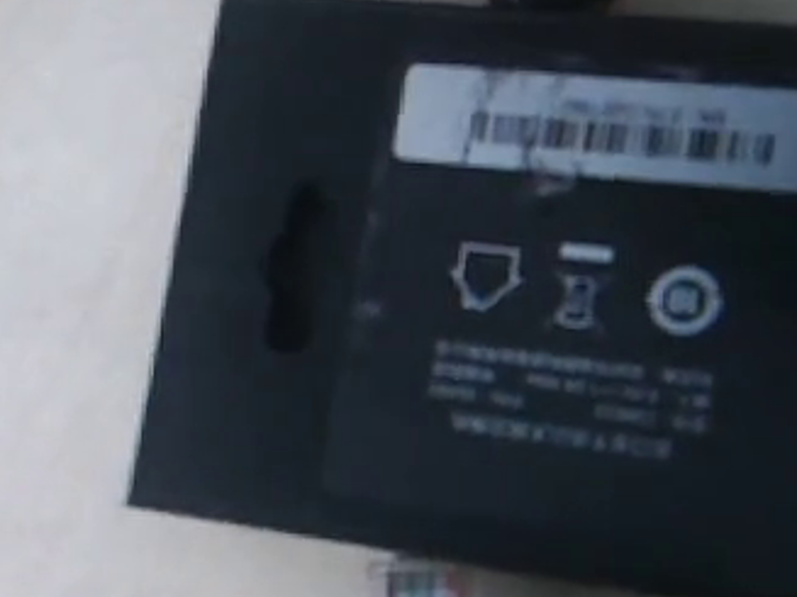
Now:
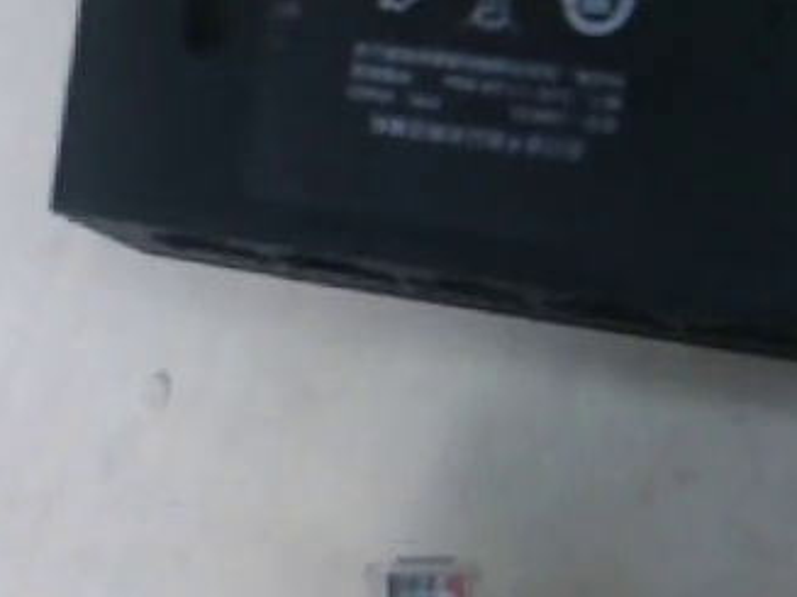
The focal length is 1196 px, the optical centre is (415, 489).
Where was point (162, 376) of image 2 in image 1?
hidden
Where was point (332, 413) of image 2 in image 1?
hidden
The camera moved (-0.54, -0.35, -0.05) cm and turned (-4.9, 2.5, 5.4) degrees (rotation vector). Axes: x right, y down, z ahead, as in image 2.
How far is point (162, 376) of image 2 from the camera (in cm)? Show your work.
Same point in image 1: hidden, so can't triangulate
Depth by eye ≈ 14.2 cm
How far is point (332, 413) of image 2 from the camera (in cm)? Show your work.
Same point in image 1: hidden, so can't triangulate
Depth by eye ≈ 13.8 cm
